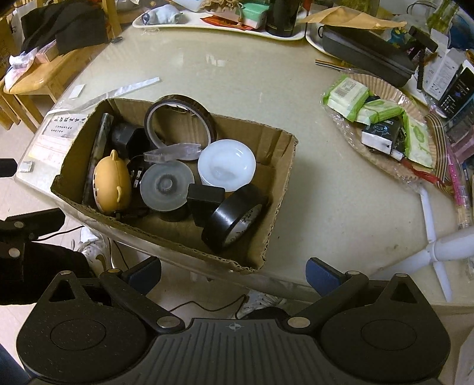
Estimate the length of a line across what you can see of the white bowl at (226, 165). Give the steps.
Real span: about 5.5 cm
Edges: (199, 155), (254, 174)
Apparent span = sqrt((254 - 199)^2 + (174 - 155)^2) = 58 px
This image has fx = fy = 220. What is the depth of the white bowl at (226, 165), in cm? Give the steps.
Depth = focal length * real span / apparent span = 220 * 5.5 / 58 = 20.9 cm
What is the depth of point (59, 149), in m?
0.28
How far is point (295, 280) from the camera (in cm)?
23.5
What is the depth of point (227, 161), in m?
0.20
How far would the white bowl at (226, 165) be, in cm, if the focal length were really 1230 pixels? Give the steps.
Depth = focal length * real span / apparent span = 1230 * 5.5 / 58 = 116.6 cm
